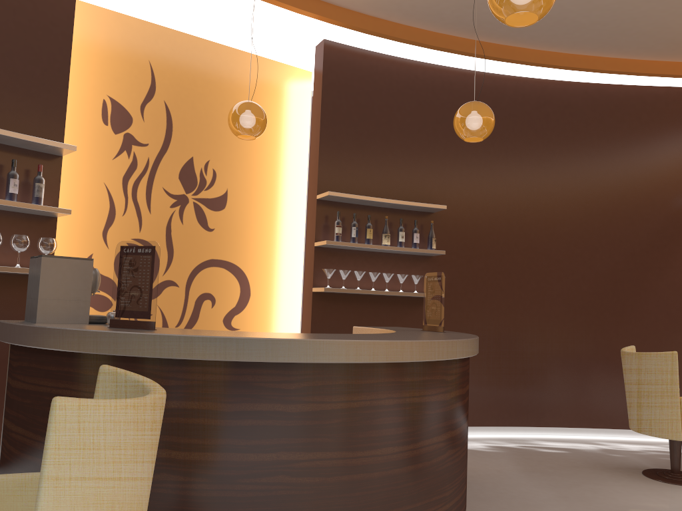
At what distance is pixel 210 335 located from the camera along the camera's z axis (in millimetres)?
2509

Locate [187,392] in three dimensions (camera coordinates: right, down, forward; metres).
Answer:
(-0.64, 0.57, 2.47)

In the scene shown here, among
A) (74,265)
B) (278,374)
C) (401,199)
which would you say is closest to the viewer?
(278,374)

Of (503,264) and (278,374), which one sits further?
(503,264)

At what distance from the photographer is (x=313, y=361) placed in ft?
8.23

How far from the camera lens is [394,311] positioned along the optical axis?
19.0 ft

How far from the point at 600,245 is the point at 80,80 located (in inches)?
210

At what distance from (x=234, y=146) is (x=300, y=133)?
796 millimetres

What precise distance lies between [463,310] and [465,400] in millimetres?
2753

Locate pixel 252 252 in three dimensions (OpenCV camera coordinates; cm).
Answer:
(-90, -3, 595)

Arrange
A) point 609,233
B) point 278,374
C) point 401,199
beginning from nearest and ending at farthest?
point 278,374
point 401,199
point 609,233

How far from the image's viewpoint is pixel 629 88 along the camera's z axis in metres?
6.46

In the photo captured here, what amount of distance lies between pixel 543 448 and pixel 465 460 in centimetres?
257

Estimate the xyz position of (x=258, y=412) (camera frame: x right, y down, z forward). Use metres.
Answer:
(-0.35, 0.66, 2.49)

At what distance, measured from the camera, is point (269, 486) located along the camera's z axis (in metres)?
2.47

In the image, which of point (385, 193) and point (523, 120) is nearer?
point (385, 193)

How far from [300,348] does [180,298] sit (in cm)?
329

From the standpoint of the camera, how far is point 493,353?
6.05 metres

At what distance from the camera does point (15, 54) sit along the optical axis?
4052 millimetres

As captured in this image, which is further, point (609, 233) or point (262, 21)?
point (609, 233)

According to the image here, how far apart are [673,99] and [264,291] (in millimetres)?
4890

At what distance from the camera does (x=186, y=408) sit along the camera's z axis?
2464mm

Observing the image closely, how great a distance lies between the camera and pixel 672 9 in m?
5.25
